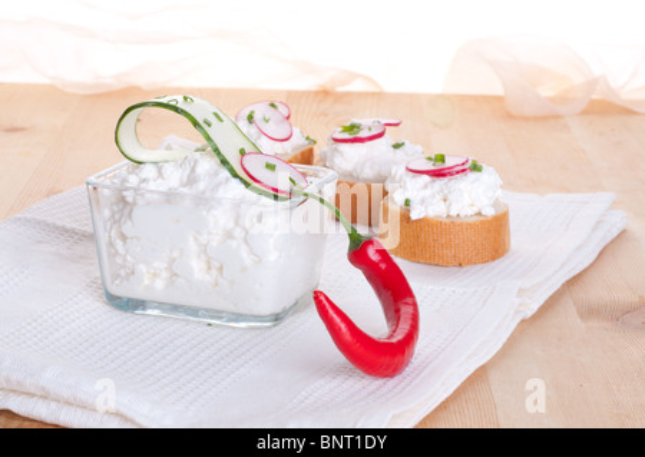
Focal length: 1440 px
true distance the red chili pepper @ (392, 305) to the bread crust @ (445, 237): 0.10 metres
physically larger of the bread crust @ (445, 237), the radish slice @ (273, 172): the bread crust
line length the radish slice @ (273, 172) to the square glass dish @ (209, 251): 0.04 metres
